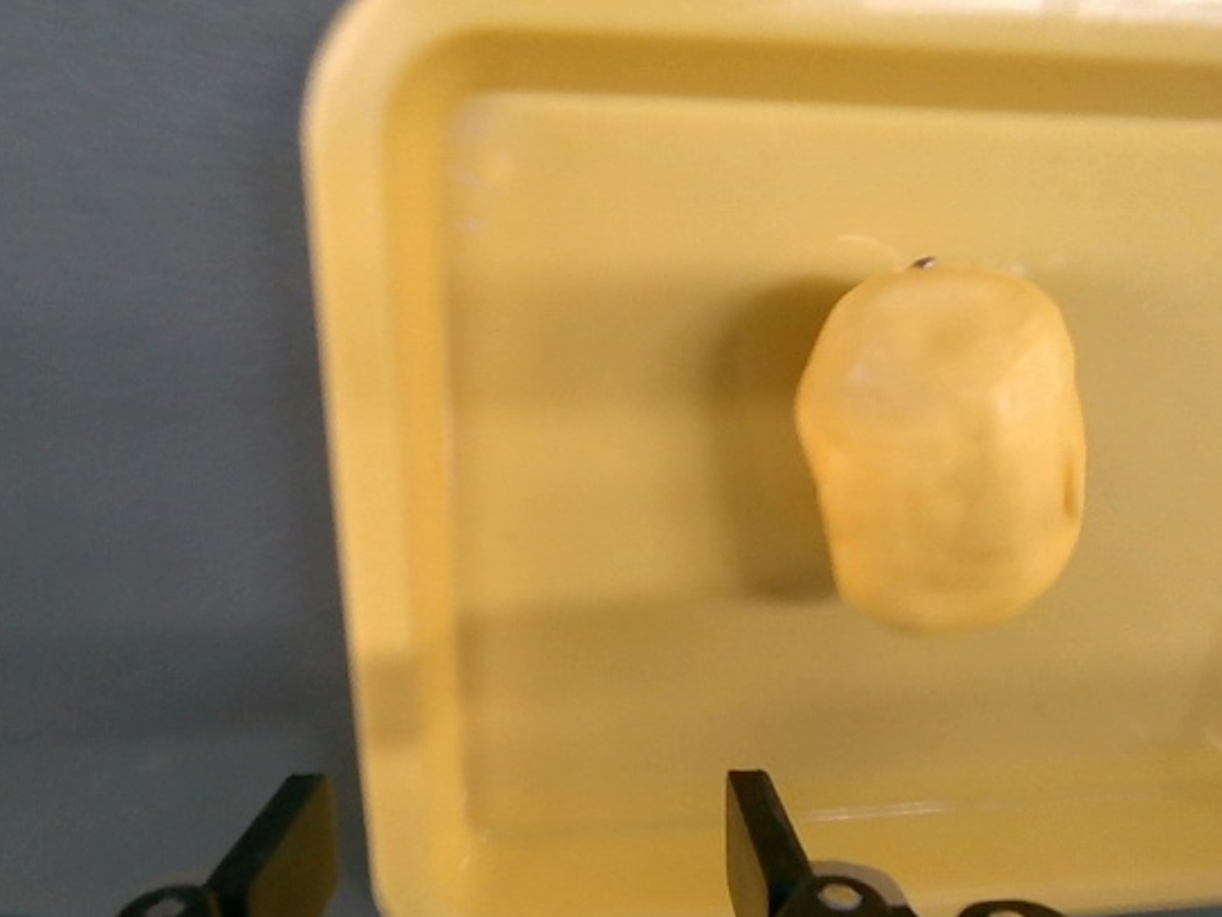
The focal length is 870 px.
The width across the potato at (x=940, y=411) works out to 5.7cm.
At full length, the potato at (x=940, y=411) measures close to 8.3cm.
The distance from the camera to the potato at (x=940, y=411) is 17.9cm.
